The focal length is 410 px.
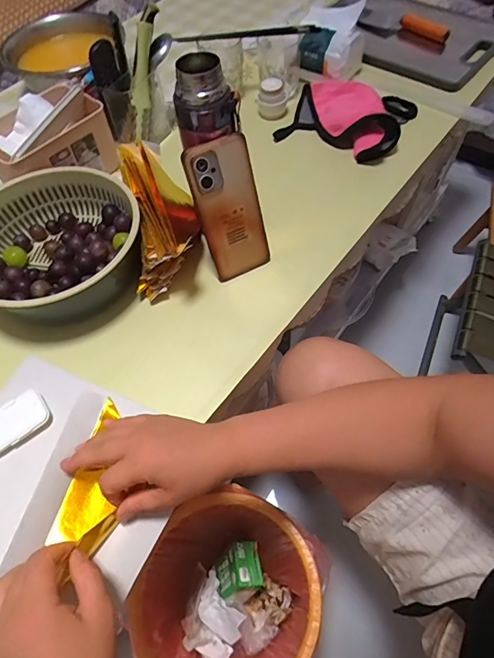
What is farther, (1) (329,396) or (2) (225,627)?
(2) (225,627)

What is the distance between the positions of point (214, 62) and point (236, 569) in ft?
2.15

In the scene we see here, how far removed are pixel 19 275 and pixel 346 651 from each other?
81.2 centimetres

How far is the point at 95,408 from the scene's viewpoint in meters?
0.45

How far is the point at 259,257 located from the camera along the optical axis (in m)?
0.53

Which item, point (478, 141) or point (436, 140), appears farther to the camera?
point (478, 141)

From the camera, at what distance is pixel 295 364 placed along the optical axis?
1.552ft

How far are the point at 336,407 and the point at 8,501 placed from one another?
0.34 meters

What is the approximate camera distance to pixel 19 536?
0.36 meters

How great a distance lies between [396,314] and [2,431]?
1086 mm

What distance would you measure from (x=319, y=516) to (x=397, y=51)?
3.266 ft

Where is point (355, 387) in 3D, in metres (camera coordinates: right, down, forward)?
(0.110, 0.059, 0.413)

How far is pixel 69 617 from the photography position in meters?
0.30

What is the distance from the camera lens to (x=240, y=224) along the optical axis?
498mm

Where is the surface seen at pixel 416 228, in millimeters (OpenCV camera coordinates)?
(488, -290, 1171)

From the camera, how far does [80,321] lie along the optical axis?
51.6 cm

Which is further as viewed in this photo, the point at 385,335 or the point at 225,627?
the point at 385,335

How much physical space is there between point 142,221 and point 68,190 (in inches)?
6.19

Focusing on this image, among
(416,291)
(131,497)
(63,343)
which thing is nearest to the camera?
(131,497)

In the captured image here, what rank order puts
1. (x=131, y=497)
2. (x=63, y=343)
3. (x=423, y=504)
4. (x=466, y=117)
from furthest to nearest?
1. (x=466, y=117)
2. (x=63, y=343)
3. (x=423, y=504)
4. (x=131, y=497)

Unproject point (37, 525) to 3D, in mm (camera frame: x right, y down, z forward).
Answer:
(-193, 181, 375)

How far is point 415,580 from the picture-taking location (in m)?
0.43

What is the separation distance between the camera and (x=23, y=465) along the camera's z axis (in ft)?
1.38
